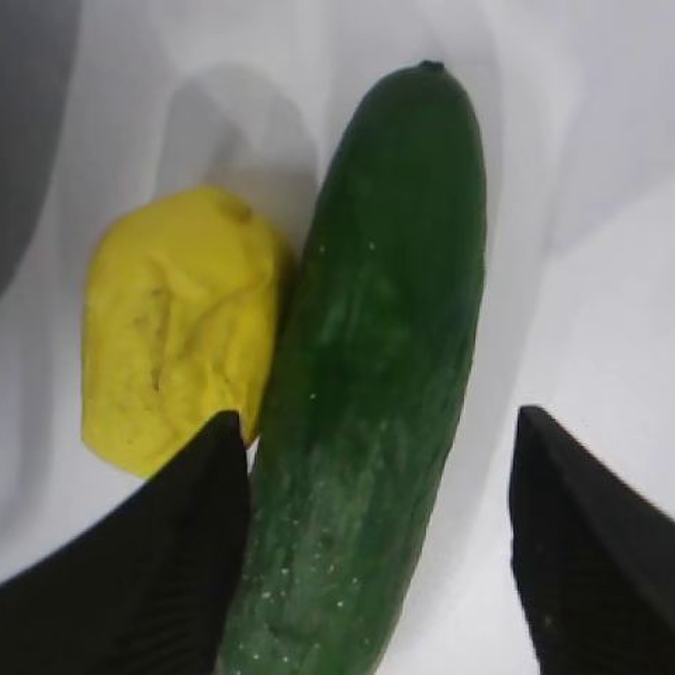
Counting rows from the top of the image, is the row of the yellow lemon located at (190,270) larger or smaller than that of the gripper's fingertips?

Smaller

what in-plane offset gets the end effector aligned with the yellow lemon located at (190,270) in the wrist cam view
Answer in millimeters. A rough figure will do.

42 mm to the left; 14 mm up

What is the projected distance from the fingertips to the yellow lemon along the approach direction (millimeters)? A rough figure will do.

55 mm

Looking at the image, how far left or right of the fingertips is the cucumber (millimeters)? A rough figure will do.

1 mm to the right

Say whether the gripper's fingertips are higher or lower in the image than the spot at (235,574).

Higher

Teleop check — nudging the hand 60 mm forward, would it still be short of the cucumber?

Nope

